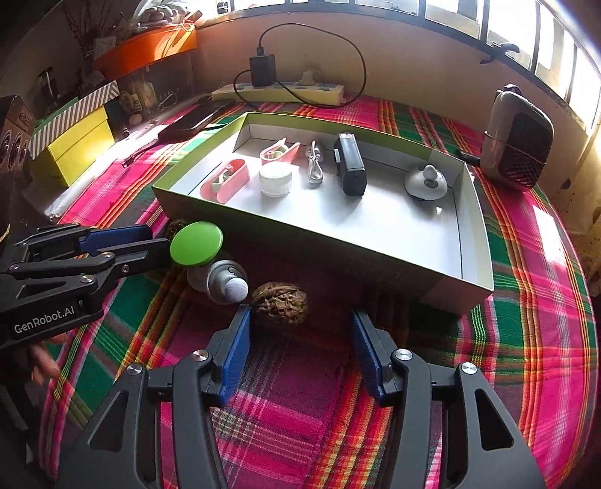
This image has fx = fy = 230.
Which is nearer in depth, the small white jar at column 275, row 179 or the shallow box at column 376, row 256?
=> the shallow box
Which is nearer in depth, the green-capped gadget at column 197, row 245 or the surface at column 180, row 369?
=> the surface at column 180, row 369
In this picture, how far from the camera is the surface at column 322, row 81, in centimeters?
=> roughly 38.4 centimeters
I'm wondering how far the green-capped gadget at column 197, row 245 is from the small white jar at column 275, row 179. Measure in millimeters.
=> roughly 82 millimeters
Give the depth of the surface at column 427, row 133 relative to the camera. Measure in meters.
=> roughly 0.291 meters
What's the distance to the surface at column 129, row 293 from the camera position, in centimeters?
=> roughly 13.5 centimeters
